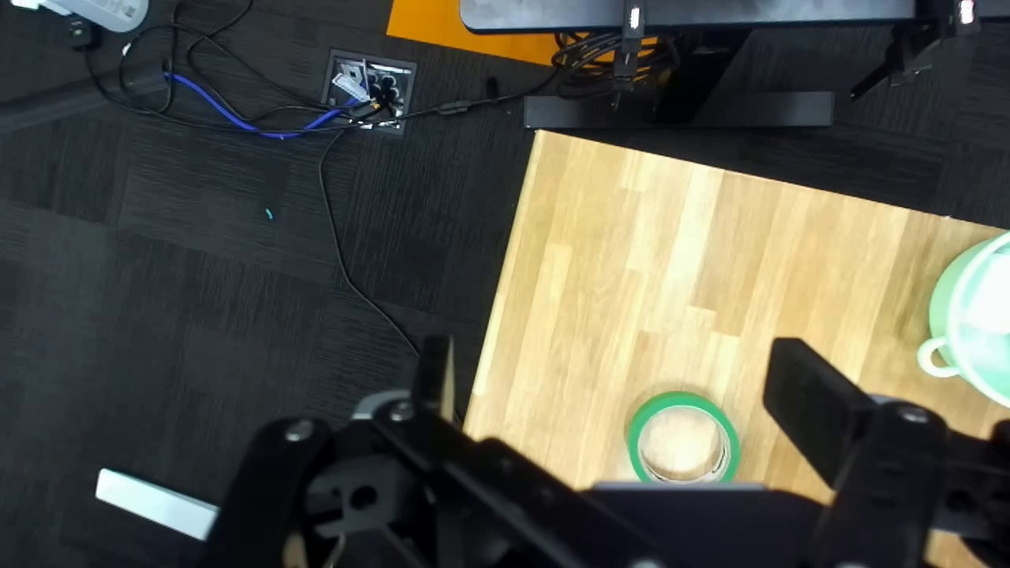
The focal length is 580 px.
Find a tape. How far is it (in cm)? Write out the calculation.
Location: (667, 401)
Edge pixels: (628, 438), (738, 438)
Apparent size = 738 - 628 = 110 px
Actual size ≈ 10.0 cm
Depth = focal length * actual size / apparent size = 580 * 10.0 / 110 = 52.7 cm
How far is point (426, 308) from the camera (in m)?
1.389
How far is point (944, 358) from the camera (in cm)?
51.3
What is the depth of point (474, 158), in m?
1.354
